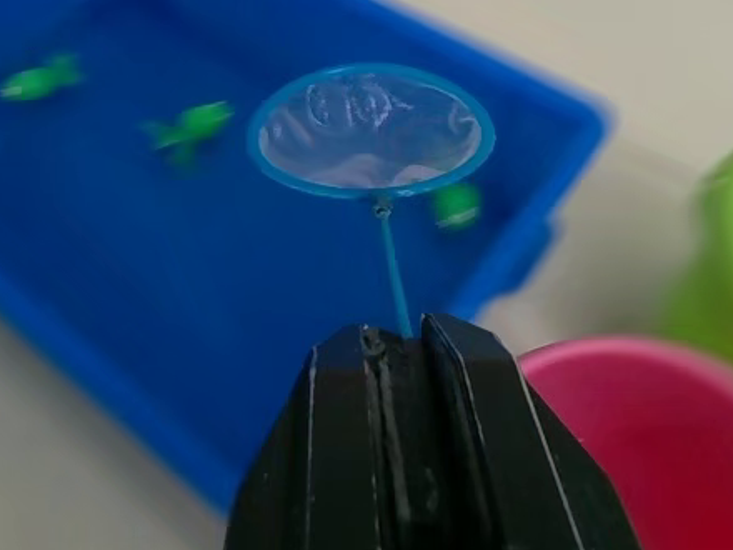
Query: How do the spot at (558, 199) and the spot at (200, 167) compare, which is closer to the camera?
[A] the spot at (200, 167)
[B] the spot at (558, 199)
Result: B
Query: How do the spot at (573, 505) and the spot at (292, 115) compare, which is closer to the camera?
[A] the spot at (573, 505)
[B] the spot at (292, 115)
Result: A
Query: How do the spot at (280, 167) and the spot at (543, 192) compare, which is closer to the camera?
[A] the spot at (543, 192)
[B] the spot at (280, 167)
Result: B
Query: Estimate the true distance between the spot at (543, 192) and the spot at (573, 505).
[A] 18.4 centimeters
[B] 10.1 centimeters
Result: A
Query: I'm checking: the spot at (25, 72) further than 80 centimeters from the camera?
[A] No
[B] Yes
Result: A
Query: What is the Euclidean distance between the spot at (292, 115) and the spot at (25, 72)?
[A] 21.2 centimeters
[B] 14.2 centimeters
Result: A
